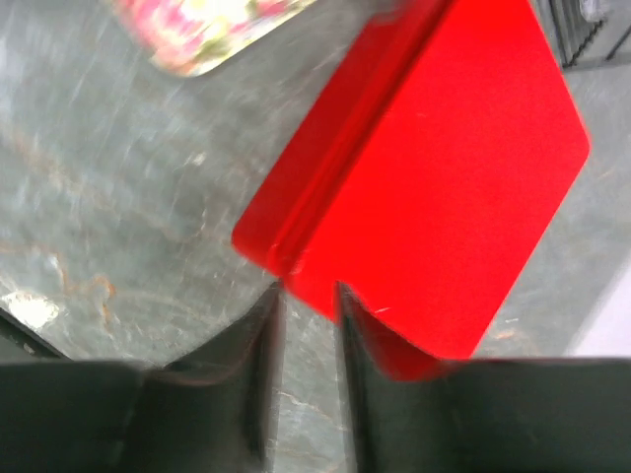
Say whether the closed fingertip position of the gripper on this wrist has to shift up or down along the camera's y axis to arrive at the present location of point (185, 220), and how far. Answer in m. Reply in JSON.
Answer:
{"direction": "up", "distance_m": 0.031}

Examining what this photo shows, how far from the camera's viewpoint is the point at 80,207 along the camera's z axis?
20.0 cm

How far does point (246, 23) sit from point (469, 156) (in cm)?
16.0

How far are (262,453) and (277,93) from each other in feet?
0.699

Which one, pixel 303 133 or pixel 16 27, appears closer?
pixel 16 27

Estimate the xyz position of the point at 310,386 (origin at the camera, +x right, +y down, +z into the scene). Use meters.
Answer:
(-0.003, 0.119, 0.307)

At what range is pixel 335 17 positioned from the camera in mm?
259

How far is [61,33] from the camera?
182mm

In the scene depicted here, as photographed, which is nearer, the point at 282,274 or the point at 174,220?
the point at 282,274

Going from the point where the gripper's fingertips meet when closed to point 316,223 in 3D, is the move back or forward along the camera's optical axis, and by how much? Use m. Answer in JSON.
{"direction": "forward", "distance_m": 0.047}

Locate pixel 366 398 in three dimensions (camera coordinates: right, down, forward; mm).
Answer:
(10, 30, 71)

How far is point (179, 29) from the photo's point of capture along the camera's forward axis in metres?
0.206

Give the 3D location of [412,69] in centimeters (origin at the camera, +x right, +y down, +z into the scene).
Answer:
(5.4, -9.3, 21.1)

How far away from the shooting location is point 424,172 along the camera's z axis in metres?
0.229

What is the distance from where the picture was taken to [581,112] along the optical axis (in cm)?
46.2

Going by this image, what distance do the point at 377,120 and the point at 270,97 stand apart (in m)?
0.078

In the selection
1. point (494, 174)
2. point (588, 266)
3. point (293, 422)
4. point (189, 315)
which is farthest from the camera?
point (588, 266)

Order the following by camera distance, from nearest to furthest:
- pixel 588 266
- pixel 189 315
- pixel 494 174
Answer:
pixel 189 315 → pixel 494 174 → pixel 588 266

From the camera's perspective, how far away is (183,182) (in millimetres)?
226

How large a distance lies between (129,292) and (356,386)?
0.179 meters

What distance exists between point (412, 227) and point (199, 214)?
12.9 centimetres

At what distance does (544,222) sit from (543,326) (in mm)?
265

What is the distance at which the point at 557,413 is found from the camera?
3.1 centimetres

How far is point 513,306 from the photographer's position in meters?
0.458

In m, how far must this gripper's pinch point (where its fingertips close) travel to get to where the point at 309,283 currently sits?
0.047

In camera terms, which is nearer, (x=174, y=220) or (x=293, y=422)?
(x=174, y=220)

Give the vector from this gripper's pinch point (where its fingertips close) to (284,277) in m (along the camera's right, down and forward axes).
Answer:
(-0.013, -0.001, 0.046)
